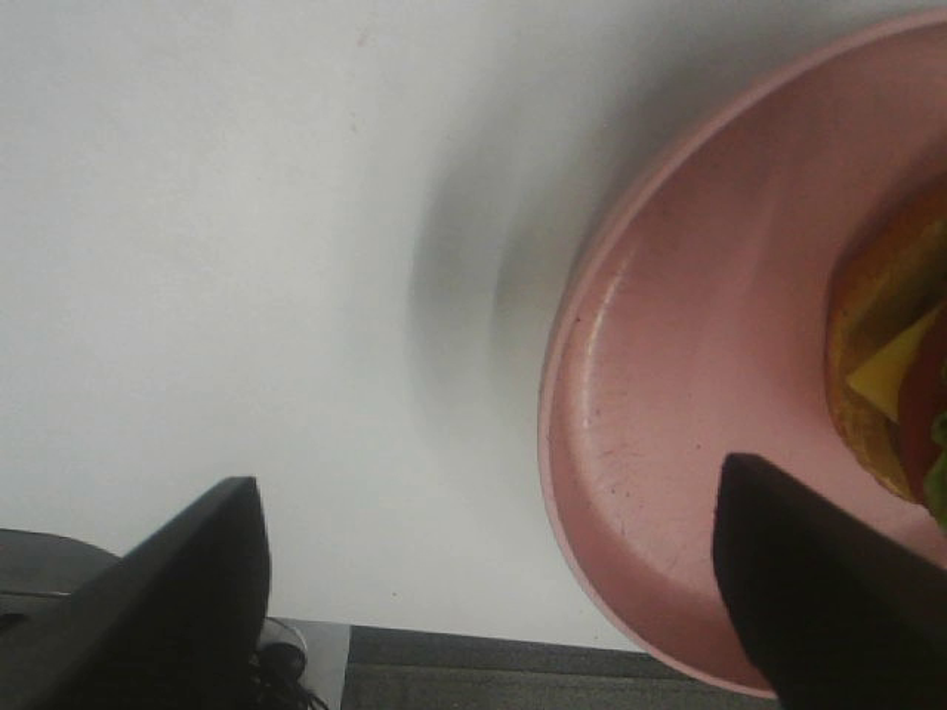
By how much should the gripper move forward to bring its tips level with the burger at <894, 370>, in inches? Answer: Depth-wise, along the approach, the burger at <894, 370> lies in front of the fingers by 3.1 in.
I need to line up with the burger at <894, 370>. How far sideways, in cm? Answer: Relative to the jaws, the side-to-side position of the burger at <894, 370> is 11.3 cm to the right.
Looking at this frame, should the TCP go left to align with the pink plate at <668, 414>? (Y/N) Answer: N
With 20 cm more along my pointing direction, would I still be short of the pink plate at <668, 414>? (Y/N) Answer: N
